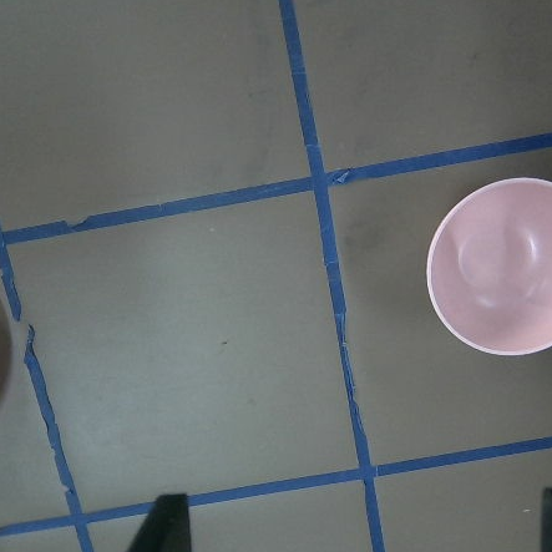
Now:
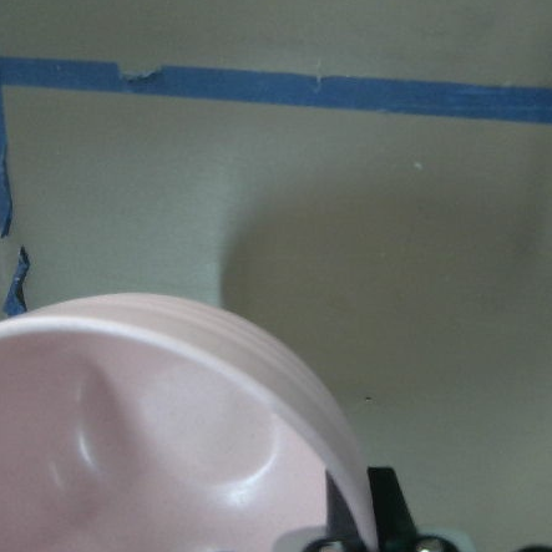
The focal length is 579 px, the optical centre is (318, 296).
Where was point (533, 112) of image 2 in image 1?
[249, 197]
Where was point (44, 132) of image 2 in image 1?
[33, 261]
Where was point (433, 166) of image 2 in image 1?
[218, 228]
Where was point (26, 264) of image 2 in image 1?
[33, 332]
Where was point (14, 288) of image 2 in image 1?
[28, 347]
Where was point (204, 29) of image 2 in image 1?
[104, 197]
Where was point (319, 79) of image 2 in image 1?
[160, 205]
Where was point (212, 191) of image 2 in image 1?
[124, 266]
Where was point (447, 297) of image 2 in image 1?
[243, 281]
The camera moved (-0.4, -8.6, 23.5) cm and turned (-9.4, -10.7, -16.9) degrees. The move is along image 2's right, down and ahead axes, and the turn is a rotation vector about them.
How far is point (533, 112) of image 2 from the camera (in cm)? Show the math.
Same point in image 1: (249, 197)
Lens distortion: small
With the camera's turn undone = (249, 197) rotated by (9.4, 10.7, 16.9) degrees = (403, 96)
Disparity in x = 403 − 533 = -130 px
Pixels from centre = 403 − 318 = 85 px
Depth = (focal length × move right − pixels from centre × move ahead) / disparity = (579 × (-0.4) − 85 × 23.5) / (-130) = (-231.6 − 1997.5) / (-130) = -2229.1 / (-130) = 17.1 cm
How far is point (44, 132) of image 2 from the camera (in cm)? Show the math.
Same point in image 1: (33, 261)
Lens distortion: small
With the camera's turn undone = (33, 261) rotated by (9.4, 10.7, 16.9) degrees = (184, 107)
Disparity in x = 184 − 44 = 140 px
Pixels from centre = 184 − 318 = -134 px
Depth = (focal length × move right − pixels from centre × move ahead) / disparity = (579 × (-0.4) − (-134) × 23.5) / 140 = (-231.6 − (-3149)) / 140 = 2917.4 / 140 = 20.8 cm
